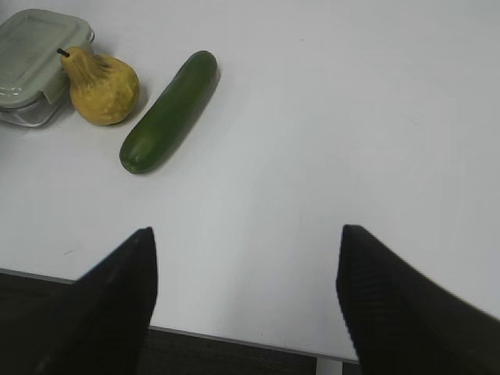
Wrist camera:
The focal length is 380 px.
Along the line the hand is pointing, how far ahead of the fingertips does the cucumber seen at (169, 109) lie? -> 11.5 in.
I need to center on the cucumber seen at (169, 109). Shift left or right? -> Left.
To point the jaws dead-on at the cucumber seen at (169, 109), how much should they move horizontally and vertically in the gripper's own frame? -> 3.0 in to the left, 1.2 in down.
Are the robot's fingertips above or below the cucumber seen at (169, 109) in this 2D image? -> Below.
